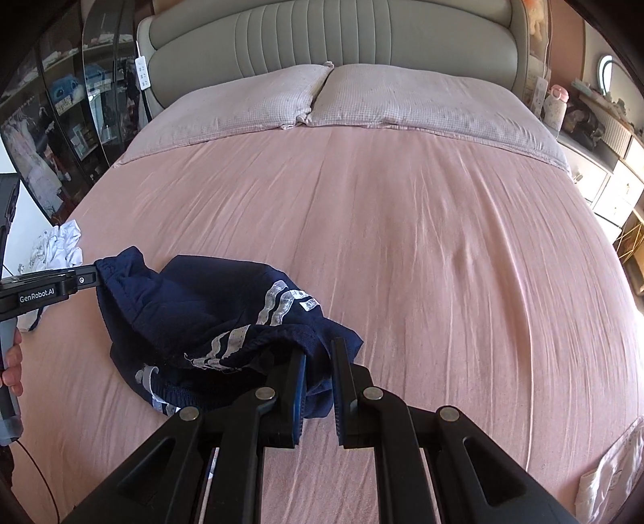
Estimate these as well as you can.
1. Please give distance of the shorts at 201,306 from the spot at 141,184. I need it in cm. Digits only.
49.7
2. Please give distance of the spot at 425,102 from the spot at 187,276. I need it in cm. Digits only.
58.6
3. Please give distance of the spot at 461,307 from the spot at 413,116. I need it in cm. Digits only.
43.3
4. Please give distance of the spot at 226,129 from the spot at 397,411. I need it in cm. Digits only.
65.0
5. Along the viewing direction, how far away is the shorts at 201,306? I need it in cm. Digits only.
18.9
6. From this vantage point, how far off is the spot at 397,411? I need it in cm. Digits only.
6.7
